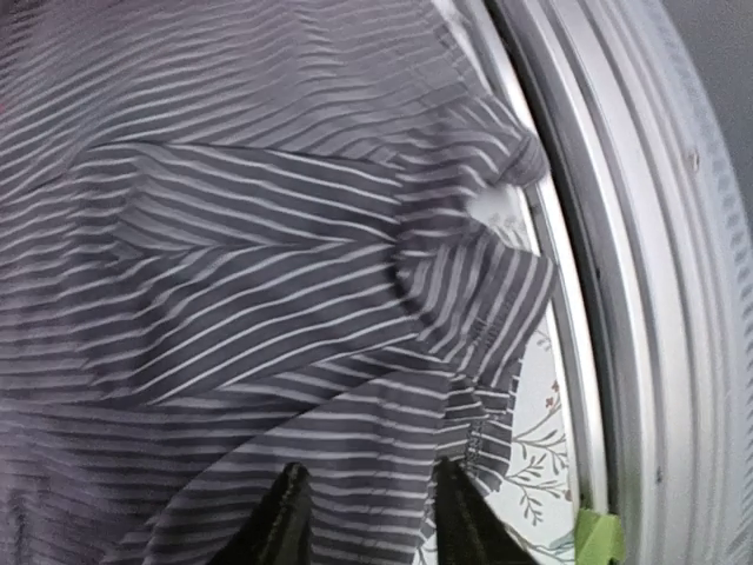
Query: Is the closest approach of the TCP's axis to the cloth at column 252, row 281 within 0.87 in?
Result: No
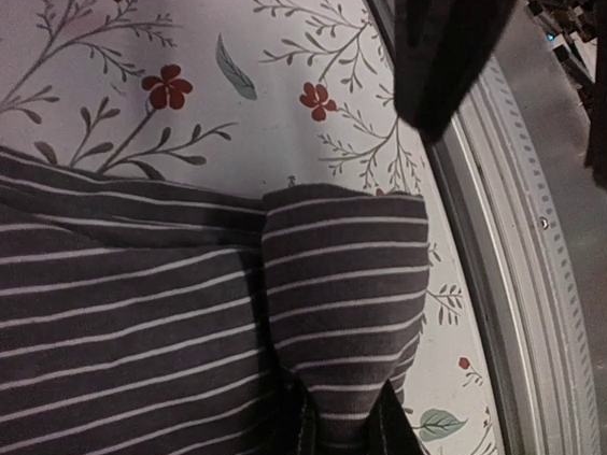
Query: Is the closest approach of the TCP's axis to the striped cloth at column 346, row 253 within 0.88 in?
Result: No
